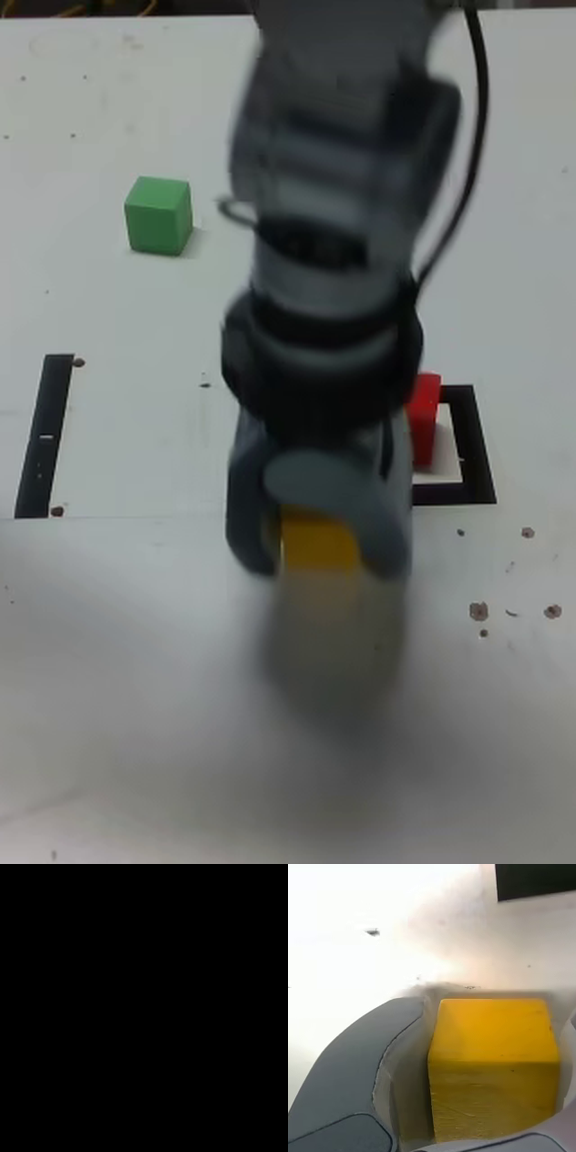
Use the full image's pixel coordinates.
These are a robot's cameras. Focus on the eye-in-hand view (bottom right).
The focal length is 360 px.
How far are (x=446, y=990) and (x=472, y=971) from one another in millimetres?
15

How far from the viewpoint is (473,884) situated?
0.142m

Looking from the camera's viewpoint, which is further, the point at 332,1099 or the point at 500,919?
the point at 500,919

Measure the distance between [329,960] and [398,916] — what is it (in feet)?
0.126

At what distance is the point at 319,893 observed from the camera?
14.9 cm

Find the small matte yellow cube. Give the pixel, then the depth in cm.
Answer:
(493,1065), 11.0 cm

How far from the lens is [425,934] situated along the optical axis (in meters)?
0.153

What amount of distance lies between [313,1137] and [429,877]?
4.25 inches

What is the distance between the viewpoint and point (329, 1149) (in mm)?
68

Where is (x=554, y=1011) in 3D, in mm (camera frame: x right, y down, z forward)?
(56, 2, 163)

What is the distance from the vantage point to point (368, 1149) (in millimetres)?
67

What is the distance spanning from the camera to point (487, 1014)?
132mm

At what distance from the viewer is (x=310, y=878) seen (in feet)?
0.481

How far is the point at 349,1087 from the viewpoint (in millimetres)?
82

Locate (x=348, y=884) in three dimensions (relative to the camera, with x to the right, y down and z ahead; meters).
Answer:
(-0.034, -0.049, 0.146)

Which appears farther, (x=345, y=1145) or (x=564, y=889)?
(x=564, y=889)

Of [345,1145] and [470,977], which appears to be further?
[470,977]
